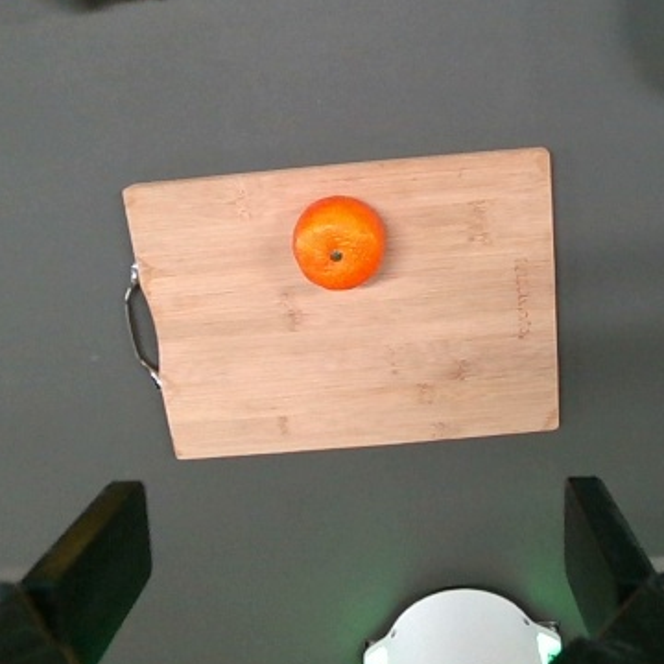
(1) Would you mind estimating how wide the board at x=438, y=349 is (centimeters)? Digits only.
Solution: 32
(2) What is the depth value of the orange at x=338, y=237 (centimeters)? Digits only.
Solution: 51
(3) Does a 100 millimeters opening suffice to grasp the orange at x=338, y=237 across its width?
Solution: yep
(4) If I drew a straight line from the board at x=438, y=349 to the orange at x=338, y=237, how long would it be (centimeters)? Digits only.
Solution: 14
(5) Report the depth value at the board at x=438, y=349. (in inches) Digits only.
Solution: 23
